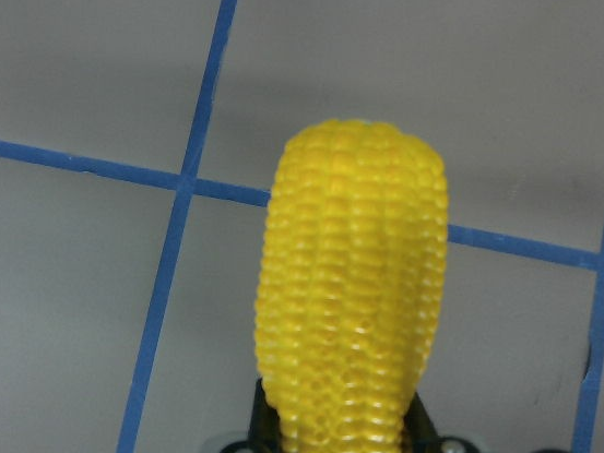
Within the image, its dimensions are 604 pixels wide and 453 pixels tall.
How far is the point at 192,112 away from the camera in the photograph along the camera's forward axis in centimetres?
30.0

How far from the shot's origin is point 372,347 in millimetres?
131

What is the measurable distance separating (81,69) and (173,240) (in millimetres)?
122

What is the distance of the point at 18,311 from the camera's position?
0.962 feet

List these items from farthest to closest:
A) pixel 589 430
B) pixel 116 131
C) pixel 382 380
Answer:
pixel 116 131, pixel 589 430, pixel 382 380

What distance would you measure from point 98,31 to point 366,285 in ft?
0.872

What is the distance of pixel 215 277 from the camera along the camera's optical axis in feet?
0.946

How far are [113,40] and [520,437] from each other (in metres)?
0.326

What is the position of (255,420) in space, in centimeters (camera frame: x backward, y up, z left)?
(-13.2, -5.1, 1.2)

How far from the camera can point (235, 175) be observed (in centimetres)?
29.5

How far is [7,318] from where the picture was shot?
11.54 inches

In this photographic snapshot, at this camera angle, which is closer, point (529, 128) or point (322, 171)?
point (322, 171)

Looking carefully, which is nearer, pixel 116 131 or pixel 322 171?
pixel 322 171

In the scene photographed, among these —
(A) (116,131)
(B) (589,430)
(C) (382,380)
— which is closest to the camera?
(C) (382,380)

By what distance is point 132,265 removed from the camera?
29.2 centimetres

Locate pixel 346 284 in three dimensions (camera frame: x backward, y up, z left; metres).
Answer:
(-0.132, -0.015, -0.012)

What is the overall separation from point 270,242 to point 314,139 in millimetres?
32

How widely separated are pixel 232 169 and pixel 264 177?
20 millimetres

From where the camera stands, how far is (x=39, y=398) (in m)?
0.286

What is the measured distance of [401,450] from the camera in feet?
0.425

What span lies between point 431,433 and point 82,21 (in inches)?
12.15

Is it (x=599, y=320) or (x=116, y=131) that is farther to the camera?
(x=116, y=131)

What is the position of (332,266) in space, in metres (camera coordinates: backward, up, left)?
(-0.132, -0.011, -0.008)
